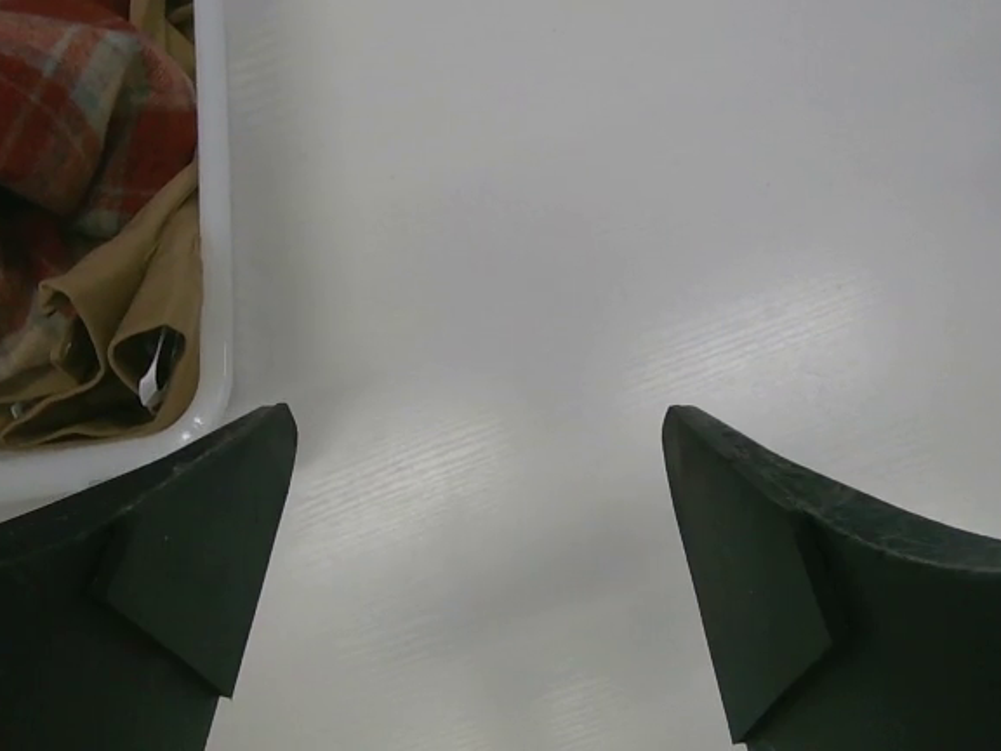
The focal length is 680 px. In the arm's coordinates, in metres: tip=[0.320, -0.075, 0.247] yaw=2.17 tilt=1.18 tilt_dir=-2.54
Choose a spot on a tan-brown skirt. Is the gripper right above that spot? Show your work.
Tan-brown skirt: pixel (125, 308)
Spot straight below the gripper: (500, 493)
Offset right in the image ≈ -0.160 m
Offset up in the image ≈ 0.072 m
Image right, in the arm's axes = (cos(yaw), sin(yaw)) = (cos(2.17), sin(2.17)) = (-0.564, 0.826)
Image up, in the arm's axes = (-sin(yaw), cos(yaw)) = (-0.826, -0.564)
Move = offset right × image right + offset up × image up = -0.160 × (-0.564, 0.826) + 0.072 × (-0.826, -0.564) = (0.031, -0.173) m
Goal = tip + move = (0.320, -0.075) + (0.031, -0.173) = (0.351, -0.248) m
Distance to move = √(0.031² + (-0.173)²) = 0.176 m
Lined up (within 0.02 m)? 0.176 ≥ 0.02, so no
